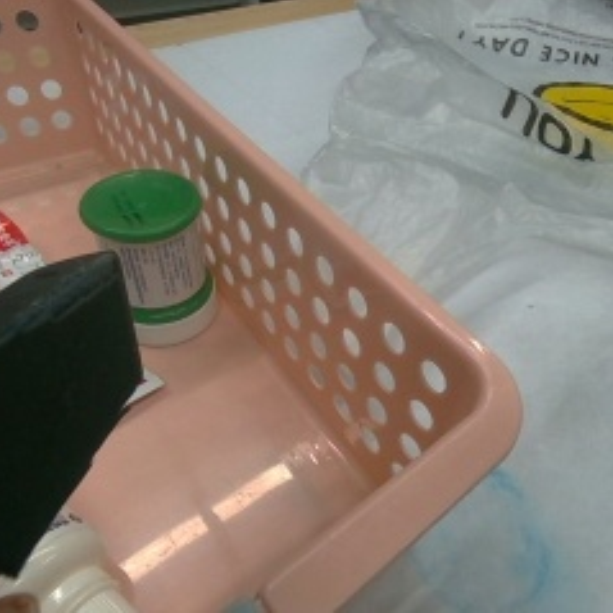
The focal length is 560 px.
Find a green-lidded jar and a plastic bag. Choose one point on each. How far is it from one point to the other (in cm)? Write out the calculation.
Green-lidded jar: at (142, 206), depth ≈ 19.0 cm
Plastic bag: at (550, 121), depth ≈ 33.6 cm
Difference in the image plane ≈ 19.8 cm
Depth difference = 33.6 - 19.0 = 14.6 cm
Distance = sqrt(difference in the image plane^2 + depth difference^2) = sqrt(19.8^2 + 14.6^2) = 24.6 cm
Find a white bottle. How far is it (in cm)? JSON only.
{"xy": [65, 578], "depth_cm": 13.4}
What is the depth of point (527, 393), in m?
0.221
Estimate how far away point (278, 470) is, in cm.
18.6
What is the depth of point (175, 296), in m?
0.203
